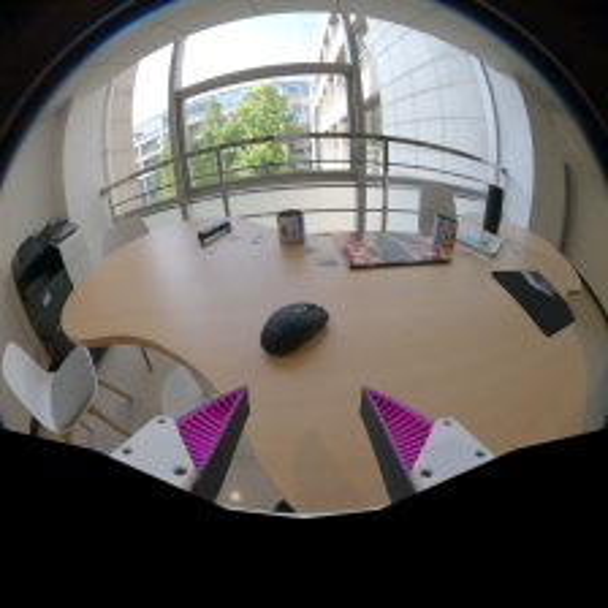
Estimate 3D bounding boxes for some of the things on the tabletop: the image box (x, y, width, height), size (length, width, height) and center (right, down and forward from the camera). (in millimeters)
black computer mouse: [261, 304, 67, 52]; [99, 49, 36]; [-14, 35, 333] mm

